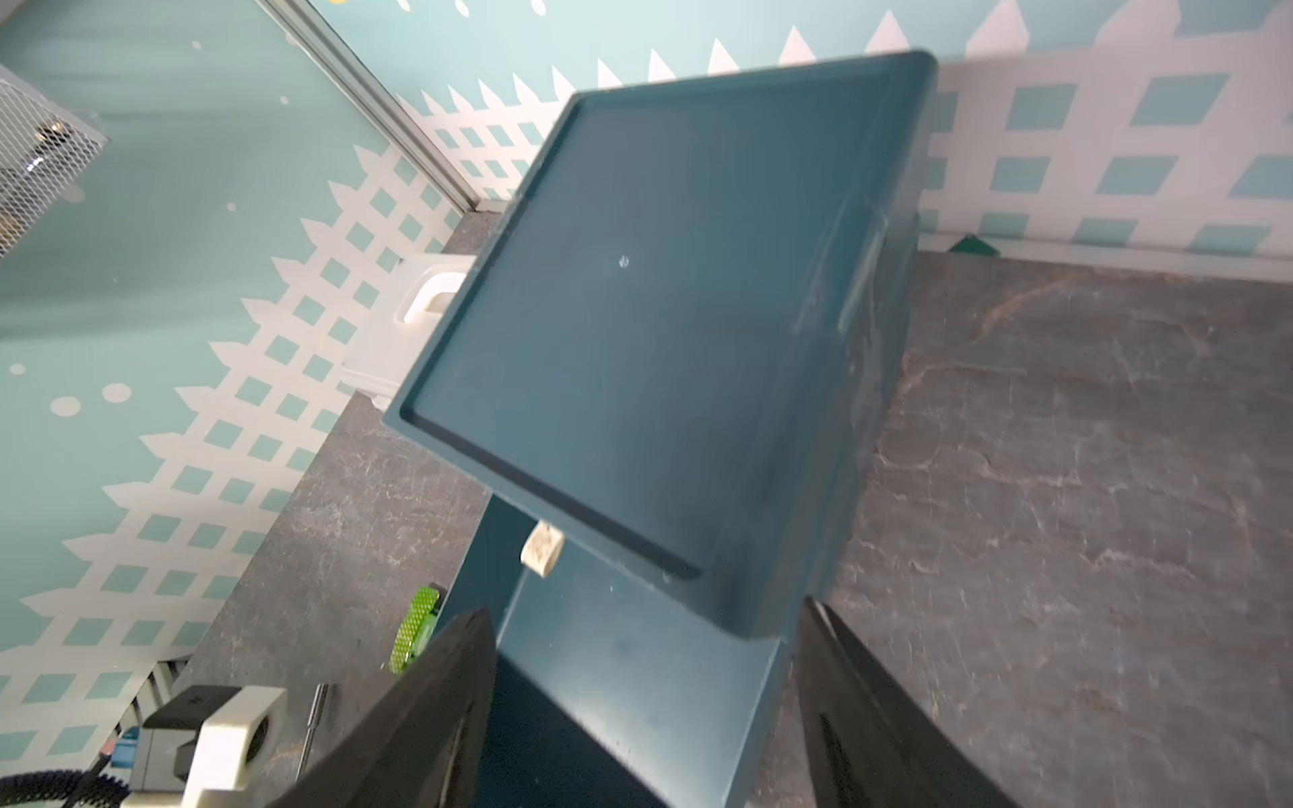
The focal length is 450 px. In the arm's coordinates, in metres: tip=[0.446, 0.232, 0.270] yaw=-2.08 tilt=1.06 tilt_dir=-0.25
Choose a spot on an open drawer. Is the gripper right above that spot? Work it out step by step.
Open drawer: at (629, 665)
Going straight down, the gripper lands at: (796, 673)
Offset right in the picture ≈ -0.087 m
Offset up in the picture ≈ 0.002 m
Picture right, in the arm's axes = (cos(yaw), sin(yaw)) = (cos(-2.08), sin(-2.08)) = (-0.487, -0.873)
Picture up, in the arm's axes = (-sin(yaw), cos(yaw)) = (0.873, -0.487)
Move = offset right · picture right + offset up · picture up = -0.087 · (-0.487, -0.873) + 0.002 · (0.873, -0.487) = (0.044, 0.075) m
Target = tip + move = (0.446, 0.232) + (0.044, 0.075) = (0.490, 0.307) m
Length of the move = √(0.044² + 0.075²) = 0.087 m
Lined up (within 0.02 m)? 0.087 ≥ 0.02, so no
